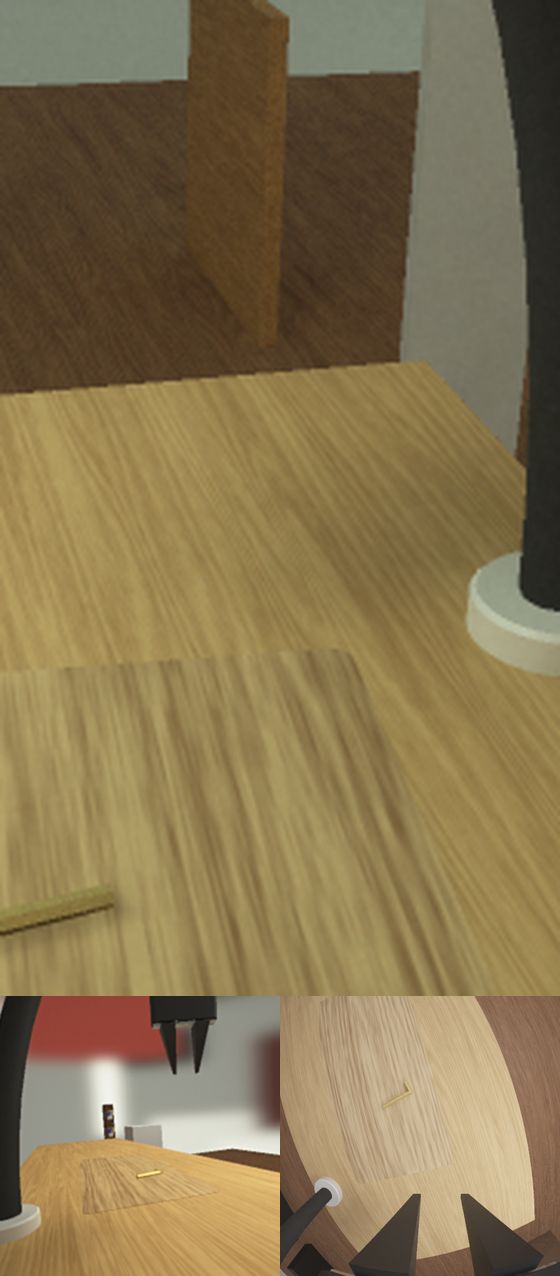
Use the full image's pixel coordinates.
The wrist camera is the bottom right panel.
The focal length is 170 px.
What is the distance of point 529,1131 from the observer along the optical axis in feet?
3.887

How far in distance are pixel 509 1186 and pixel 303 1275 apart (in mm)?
2466

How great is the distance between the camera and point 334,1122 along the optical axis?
0.383 metres

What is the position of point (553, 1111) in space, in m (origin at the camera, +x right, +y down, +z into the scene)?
(1.183, -0.218, 1.133)

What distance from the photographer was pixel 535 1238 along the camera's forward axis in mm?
1405

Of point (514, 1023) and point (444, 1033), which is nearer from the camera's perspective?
point (444, 1033)

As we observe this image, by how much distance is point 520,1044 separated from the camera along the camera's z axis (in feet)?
3.446

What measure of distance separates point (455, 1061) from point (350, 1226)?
549 mm

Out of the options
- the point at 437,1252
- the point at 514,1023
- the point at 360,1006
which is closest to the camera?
the point at 360,1006

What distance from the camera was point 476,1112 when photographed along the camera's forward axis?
0.358 metres

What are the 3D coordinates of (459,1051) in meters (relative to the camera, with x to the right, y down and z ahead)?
(0.088, -0.191, 0.333)

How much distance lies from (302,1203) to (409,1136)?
74.79 inches

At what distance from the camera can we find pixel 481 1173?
385 mm

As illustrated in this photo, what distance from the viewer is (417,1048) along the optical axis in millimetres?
337

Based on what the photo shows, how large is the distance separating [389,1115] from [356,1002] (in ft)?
1.069

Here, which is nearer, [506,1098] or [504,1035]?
[506,1098]

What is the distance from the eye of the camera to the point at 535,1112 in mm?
1150
